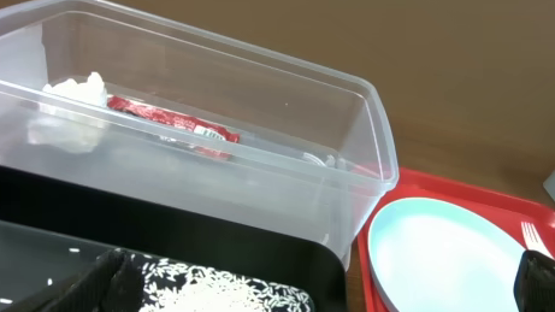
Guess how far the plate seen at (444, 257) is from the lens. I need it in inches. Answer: That's 14.5 inches.
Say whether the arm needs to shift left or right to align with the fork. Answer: Right, that's it.
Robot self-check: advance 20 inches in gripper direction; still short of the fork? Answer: no
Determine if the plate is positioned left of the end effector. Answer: no
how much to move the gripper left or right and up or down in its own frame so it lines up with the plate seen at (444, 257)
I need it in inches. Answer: Go 4.3 inches right and 7.7 inches down.
